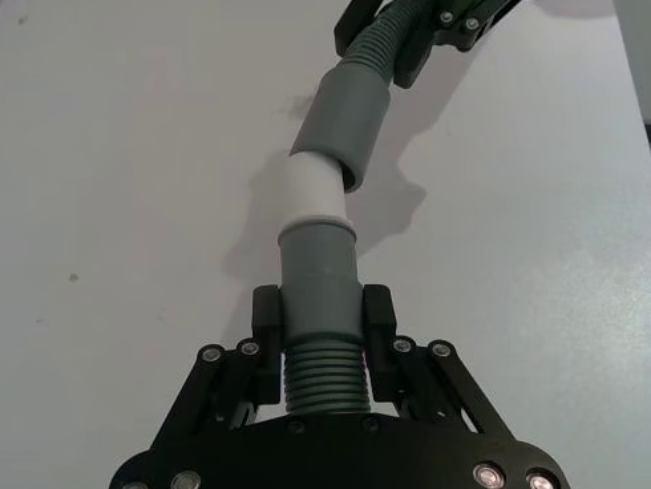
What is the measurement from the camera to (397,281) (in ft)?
0.891

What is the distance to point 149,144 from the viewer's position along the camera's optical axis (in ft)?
1.083

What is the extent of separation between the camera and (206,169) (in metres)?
0.318

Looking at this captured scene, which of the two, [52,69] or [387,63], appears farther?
[52,69]

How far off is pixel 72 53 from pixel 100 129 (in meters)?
0.094

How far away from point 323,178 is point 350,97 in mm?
32

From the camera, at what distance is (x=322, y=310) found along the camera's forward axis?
15.1cm

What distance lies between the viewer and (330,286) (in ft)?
0.507

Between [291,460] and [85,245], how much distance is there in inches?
8.81

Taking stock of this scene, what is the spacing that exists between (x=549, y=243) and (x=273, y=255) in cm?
15.1

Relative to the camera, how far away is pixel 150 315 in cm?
25.8

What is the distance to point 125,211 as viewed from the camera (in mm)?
296

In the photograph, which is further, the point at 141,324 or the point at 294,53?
the point at 294,53

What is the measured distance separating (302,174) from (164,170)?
0.173 m

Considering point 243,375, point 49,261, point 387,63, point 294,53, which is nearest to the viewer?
point 243,375

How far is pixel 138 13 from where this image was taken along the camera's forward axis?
41.8cm

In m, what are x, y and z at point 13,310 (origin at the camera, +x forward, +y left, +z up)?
(0.256, 0.158, -0.033)

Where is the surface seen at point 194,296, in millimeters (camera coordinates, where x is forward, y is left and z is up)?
(266, 67, -27)

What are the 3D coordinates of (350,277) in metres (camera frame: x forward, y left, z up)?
(0.159, -0.007, -0.010)

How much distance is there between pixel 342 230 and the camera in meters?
0.165

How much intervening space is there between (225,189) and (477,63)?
8.16 inches

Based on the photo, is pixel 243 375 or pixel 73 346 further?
pixel 73 346

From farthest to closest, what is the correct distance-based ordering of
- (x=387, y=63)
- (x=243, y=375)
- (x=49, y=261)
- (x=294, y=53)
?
(x=294, y=53) → (x=49, y=261) → (x=387, y=63) → (x=243, y=375)
